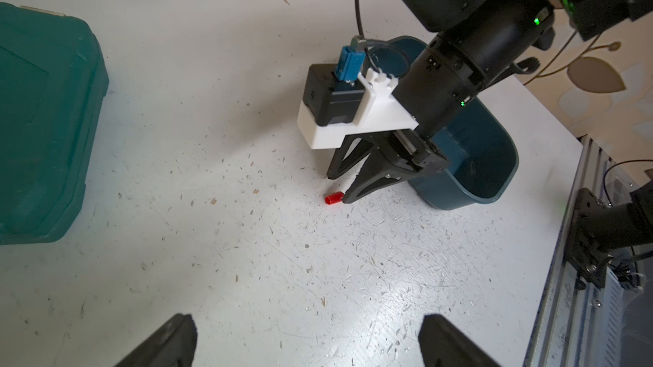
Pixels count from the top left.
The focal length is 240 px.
How far is the teal storage box seen at (36, 73) displaced sideways from the gripper fingers? Report lengths in m.
0.215 meters left
Tell me the along-axis distance from the gripper's tips to the teal storage box seen at (36, 73). Report lengths in m.
0.145 meters
camera image wise should i go up or down to be aiming at the teal storage box seen at (36, 73)
Up
